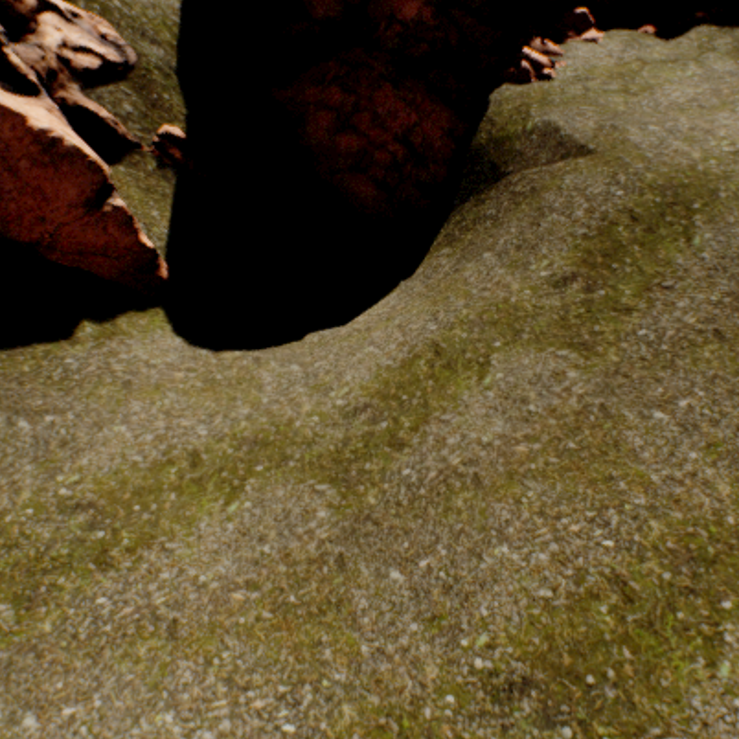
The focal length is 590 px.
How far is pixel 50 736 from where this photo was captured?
5.07 metres

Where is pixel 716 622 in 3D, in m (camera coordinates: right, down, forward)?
(2.73, 1.96, 4.72)

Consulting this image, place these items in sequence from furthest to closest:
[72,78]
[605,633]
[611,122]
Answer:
[72,78] → [611,122] → [605,633]

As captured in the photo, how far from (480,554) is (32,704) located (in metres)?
3.88

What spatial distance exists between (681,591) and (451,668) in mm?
1981

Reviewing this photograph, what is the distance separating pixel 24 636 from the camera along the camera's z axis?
18.6 ft

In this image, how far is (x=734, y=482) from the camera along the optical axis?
5.28 m

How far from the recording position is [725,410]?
564cm

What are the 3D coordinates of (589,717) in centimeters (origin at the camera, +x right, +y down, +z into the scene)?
(164, 255, 458)

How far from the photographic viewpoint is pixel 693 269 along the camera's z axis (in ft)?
21.3

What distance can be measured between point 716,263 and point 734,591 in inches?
139

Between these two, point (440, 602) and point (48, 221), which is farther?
point (48, 221)

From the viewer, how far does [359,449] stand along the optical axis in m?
6.62

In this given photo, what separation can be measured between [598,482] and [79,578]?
16.4 feet

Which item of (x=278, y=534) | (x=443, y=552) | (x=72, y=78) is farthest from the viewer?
(x=72, y=78)

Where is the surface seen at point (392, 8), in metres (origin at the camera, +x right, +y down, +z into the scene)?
(0.43, -6.58, 10.02)

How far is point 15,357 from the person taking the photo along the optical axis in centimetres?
775

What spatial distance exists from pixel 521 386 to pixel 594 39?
7.65m

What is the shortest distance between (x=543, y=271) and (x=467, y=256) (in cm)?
133

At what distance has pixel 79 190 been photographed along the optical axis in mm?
7891

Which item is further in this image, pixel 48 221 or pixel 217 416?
pixel 48 221

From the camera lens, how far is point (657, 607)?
4869mm

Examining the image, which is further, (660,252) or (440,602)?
(660,252)
